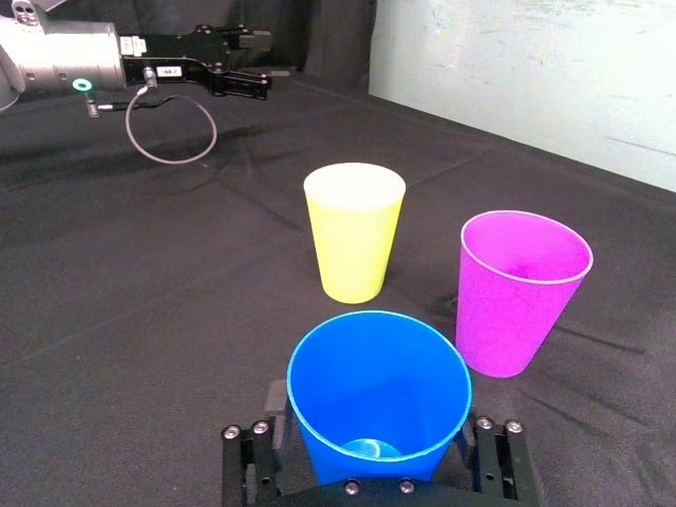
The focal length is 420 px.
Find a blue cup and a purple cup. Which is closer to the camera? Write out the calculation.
Blue cup: at (378, 385), depth ≈ 18.3 cm
Purple cup: at (524, 263), depth ≈ 24.4 cm
Depths: 18.3 < 24.4
Closer: blue cup
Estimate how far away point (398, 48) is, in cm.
96.8
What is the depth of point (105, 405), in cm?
22.6
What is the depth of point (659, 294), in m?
0.30
